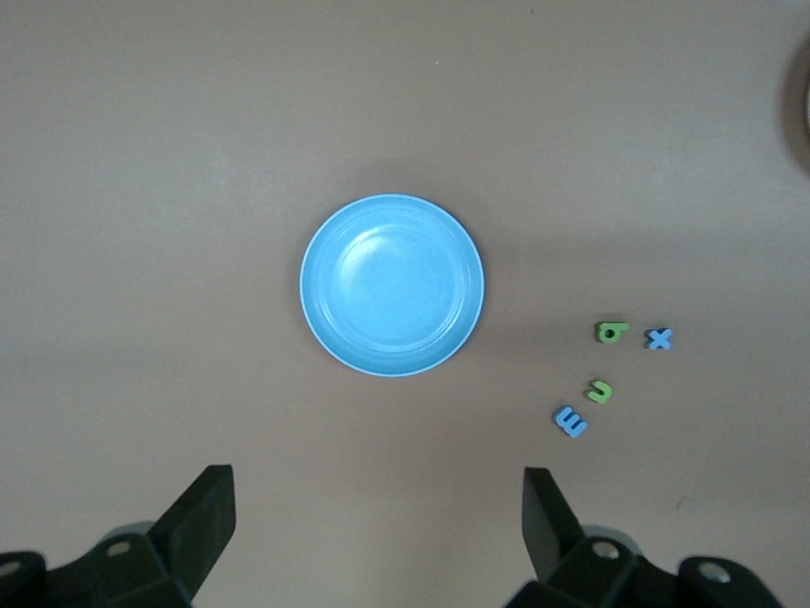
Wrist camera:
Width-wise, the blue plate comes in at 198 millimetres.
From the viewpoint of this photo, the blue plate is 550 millimetres away.
